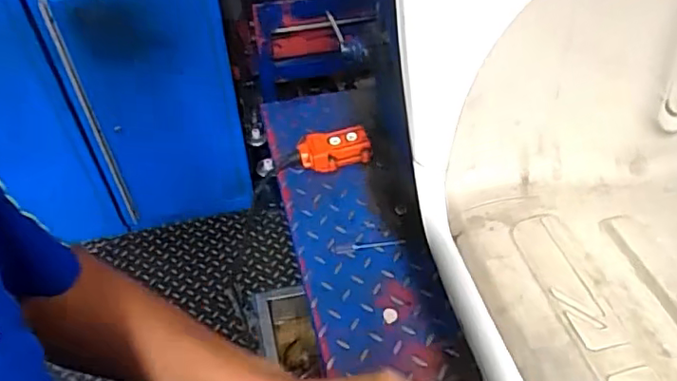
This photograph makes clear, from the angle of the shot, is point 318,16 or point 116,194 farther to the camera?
point 116,194

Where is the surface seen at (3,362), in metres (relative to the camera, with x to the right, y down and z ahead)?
(-0.147, 0.075, 0.252)

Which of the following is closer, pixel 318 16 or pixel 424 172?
pixel 424 172

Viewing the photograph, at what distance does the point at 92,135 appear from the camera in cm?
159.4

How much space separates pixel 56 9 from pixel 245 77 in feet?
1.847

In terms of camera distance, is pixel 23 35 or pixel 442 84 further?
pixel 23 35

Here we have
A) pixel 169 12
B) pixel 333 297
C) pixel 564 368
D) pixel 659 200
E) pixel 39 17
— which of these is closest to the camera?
pixel 564 368

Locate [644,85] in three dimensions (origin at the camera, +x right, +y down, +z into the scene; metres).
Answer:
(0.251, -0.086, 0.480)

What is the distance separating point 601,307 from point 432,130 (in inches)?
8.00

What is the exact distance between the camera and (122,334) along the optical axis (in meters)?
0.462

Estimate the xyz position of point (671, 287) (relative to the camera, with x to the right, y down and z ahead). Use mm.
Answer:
(250, 73, 438)

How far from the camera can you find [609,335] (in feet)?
1.362

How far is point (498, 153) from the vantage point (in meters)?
0.525

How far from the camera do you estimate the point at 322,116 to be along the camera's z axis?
1.088 metres

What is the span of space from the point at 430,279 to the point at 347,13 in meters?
0.916

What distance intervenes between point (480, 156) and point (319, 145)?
1.571 ft

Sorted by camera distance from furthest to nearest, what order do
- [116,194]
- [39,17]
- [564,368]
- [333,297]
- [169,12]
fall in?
1. [116,194]
2. [169,12]
3. [39,17]
4. [333,297]
5. [564,368]

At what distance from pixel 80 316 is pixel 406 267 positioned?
1.654 feet

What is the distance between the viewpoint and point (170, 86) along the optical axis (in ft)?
5.261

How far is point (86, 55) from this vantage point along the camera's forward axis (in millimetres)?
1432

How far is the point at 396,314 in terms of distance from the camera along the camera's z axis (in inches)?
31.74

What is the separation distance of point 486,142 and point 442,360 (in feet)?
1.257

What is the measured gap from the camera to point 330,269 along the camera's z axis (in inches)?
34.62
